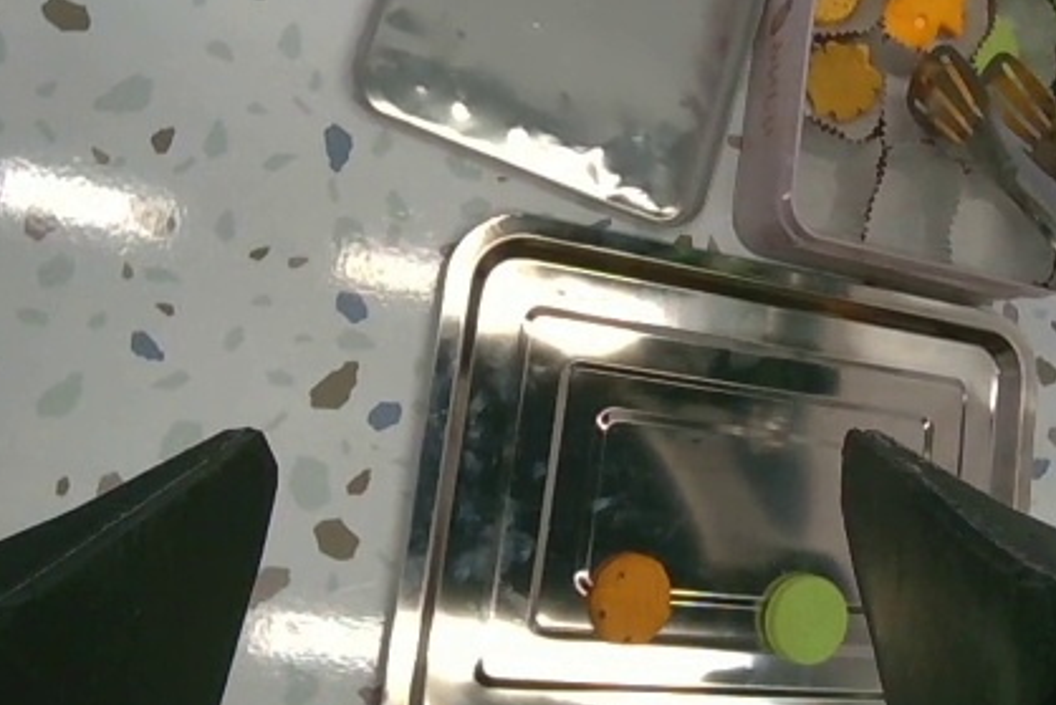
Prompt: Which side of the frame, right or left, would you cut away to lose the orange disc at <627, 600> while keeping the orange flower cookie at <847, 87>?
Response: left

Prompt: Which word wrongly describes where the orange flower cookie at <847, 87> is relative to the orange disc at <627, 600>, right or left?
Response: left

